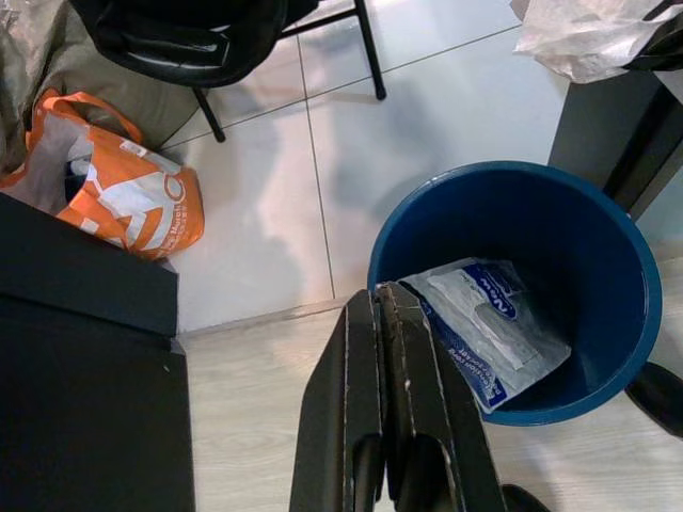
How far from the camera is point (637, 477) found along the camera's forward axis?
2.038 ft

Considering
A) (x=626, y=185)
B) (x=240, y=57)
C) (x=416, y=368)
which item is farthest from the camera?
(x=240, y=57)

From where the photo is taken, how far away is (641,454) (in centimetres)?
62.8

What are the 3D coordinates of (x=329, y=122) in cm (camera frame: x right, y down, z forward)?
(-4.1, -30.3, 98.6)

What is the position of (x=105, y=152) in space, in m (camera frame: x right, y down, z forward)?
(-0.418, -0.180, 0.749)

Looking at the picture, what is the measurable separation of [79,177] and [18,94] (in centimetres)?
19.0

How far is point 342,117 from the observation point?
980 mm

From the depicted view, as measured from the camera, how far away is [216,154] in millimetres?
1054

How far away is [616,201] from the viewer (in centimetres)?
54.6

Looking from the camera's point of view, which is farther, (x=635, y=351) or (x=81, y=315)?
(x=81, y=315)

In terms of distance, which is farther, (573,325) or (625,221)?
(573,325)

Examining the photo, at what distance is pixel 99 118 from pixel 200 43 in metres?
0.364

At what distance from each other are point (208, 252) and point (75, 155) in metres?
0.339

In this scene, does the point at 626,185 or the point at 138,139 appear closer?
the point at 626,185

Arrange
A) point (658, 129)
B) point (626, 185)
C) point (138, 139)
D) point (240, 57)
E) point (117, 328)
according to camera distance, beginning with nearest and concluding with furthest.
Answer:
point (658, 129) → point (626, 185) → point (240, 57) → point (117, 328) → point (138, 139)

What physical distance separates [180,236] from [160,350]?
248 millimetres

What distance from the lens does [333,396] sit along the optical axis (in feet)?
0.231

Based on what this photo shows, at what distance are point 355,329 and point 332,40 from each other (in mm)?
1123

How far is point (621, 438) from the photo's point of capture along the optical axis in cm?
64.0

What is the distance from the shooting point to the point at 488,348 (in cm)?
50.0

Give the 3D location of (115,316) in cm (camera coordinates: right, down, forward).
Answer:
(-40.7, 10.6, 76.4)

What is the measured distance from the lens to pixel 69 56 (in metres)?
0.825

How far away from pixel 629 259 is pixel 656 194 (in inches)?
3.61
